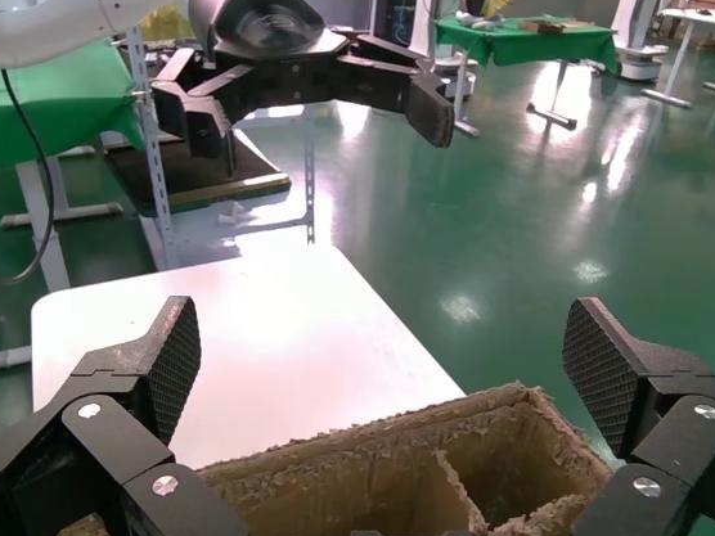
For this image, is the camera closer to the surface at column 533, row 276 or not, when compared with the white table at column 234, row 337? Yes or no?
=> No.
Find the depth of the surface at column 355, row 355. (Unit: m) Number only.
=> 0.929
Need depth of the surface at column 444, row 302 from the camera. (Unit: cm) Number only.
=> 224.0
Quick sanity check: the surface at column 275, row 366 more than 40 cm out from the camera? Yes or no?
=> Yes.
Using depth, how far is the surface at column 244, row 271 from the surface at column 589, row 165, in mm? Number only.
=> 2964
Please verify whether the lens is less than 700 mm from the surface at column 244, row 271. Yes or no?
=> No.
